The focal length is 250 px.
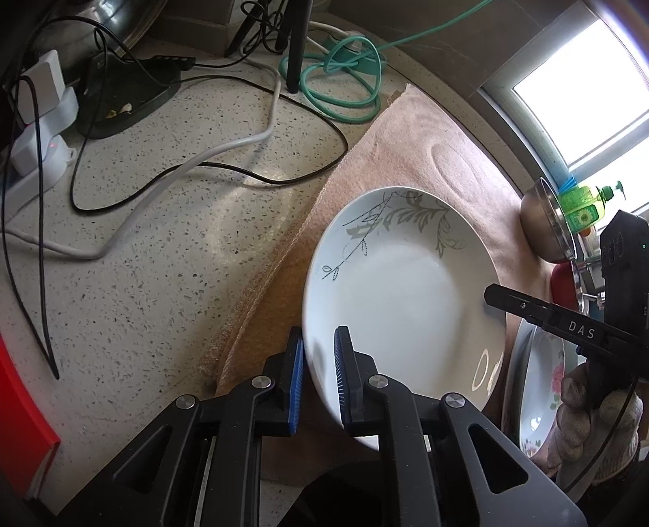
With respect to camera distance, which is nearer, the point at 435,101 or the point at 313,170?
the point at 313,170

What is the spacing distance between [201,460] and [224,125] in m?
0.247

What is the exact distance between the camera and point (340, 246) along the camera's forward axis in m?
0.146

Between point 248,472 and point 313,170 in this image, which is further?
point 313,170

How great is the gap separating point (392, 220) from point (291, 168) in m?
0.100

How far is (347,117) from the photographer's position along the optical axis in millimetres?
247

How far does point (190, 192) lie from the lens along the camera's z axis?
0.166 m

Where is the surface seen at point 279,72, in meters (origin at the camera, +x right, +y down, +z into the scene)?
(-0.049, -0.237, 0.229)

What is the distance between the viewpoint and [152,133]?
165mm

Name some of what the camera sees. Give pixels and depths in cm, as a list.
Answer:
- white plate (406,296): 16.9 cm

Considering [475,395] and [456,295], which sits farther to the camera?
[456,295]

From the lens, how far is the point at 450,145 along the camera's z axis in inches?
10.57

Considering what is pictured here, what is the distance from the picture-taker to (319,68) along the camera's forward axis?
27.9cm

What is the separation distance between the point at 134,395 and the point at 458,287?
0.852ft

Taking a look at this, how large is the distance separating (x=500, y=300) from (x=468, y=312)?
0.031 m

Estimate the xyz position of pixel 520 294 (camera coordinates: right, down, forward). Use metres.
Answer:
(0.159, 0.020, 0.150)

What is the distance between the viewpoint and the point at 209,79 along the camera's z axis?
204 mm

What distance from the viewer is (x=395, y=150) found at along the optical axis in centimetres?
21.3
